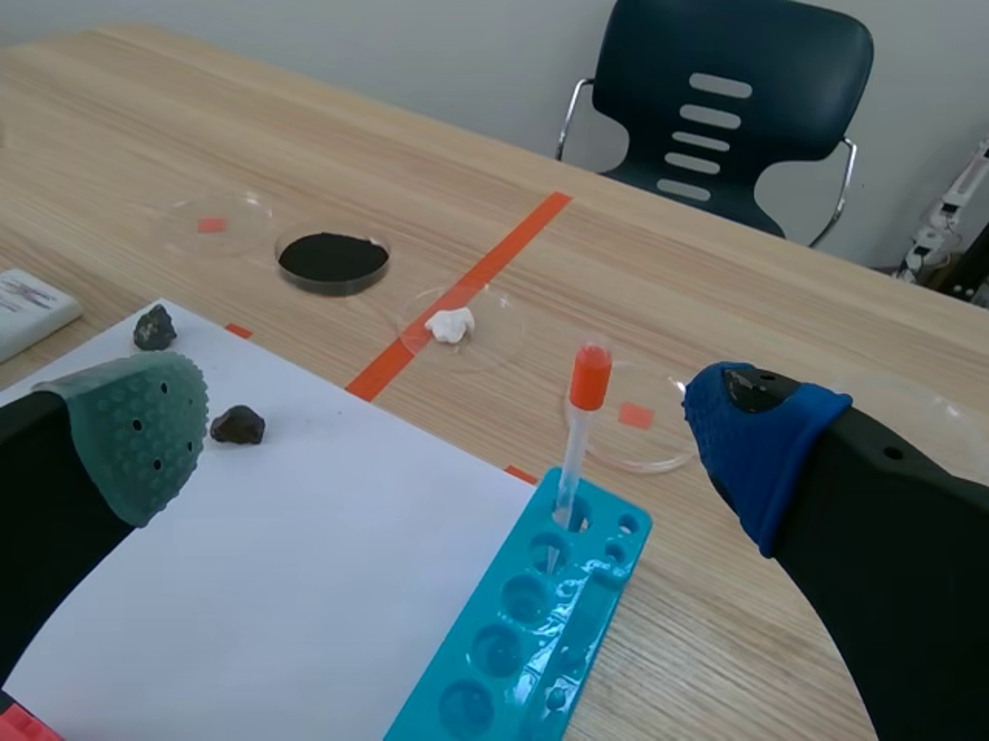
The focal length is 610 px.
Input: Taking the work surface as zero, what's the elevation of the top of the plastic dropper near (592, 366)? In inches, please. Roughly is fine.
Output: Measured up from the work surface, the highest point of the plastic dropper near (592, 366) is at 6 in.
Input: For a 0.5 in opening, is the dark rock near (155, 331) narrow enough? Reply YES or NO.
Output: NO
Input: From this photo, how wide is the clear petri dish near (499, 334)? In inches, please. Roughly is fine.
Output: The clear petri dish near (499, 334) measures 4 in across.
